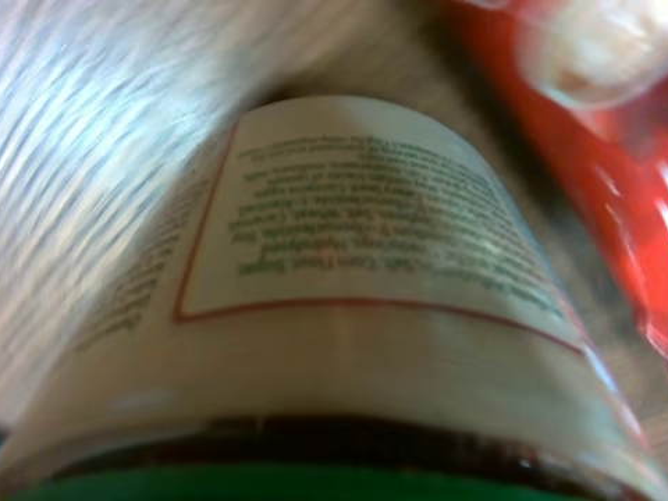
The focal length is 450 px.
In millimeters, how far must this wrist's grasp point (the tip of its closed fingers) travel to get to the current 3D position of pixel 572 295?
59

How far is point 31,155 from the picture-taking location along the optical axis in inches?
3.50

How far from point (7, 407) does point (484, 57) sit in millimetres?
175

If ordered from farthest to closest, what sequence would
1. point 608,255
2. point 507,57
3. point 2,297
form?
point 2,297, point 608,255, point 507,57

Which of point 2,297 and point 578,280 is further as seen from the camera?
point 2,297

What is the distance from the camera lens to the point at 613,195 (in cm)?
7.3

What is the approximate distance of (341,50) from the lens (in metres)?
0.072

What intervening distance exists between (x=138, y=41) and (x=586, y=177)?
3.01 inches

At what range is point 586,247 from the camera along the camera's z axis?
9.0 centimetres

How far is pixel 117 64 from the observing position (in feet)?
0.251

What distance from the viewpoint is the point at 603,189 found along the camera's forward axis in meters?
0.073

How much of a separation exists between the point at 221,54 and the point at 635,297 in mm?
89

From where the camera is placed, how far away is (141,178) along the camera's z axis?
0.090 metres

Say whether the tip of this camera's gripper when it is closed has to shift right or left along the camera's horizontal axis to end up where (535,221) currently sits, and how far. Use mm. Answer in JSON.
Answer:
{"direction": "right", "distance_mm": 41}

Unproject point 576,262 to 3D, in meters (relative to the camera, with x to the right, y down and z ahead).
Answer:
(0.049, 0.002, 0.093)

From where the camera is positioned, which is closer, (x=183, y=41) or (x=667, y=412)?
(x=183, y=41)

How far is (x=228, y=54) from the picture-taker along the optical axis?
0.074m

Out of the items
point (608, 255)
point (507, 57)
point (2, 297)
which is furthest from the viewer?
point (2, 297)

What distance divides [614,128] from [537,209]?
0.077ft

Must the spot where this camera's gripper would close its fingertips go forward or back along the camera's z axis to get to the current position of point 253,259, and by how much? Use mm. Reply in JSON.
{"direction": "back", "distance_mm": 44}

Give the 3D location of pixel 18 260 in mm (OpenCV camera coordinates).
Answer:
(-76, 3, 107)

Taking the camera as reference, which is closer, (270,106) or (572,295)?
(270,106)

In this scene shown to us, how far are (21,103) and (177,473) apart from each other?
3.09 inches

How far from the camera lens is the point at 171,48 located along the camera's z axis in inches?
2.92

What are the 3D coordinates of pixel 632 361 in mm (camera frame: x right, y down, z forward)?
(71, 26, 108)

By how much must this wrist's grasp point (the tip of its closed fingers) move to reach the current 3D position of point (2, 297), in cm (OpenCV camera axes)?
(-8.5, -2.2, 2.1)

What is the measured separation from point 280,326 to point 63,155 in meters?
0.070
